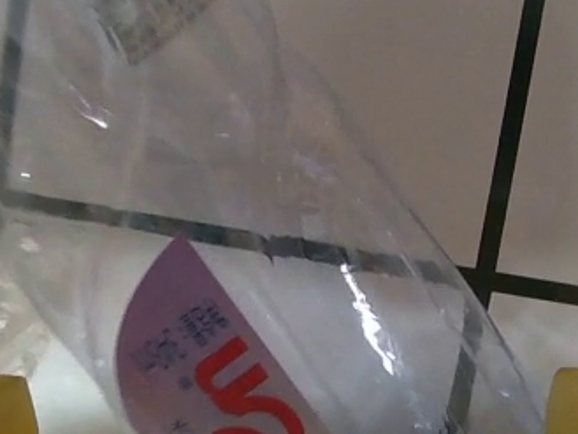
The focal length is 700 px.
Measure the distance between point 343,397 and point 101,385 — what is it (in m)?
0.050

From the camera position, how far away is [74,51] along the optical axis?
13.5 centimetres

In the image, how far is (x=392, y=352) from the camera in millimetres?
142

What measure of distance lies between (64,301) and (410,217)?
0.237ft

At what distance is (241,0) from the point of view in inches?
5.19

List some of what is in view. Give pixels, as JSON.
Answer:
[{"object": "clear bottle", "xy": [153, 76]}]

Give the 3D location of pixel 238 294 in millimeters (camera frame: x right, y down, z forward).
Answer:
(-10, 15, 141)

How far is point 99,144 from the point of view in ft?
0.451

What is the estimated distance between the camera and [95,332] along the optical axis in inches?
5.66

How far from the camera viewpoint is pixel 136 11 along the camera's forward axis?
0.133 m

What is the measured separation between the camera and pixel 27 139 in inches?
5.43

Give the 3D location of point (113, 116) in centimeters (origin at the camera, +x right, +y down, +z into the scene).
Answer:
(-3.5, -2.0, 13.6)

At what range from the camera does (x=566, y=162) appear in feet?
0.440

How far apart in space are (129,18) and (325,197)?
2.06 inches

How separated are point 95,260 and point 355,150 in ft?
0.187
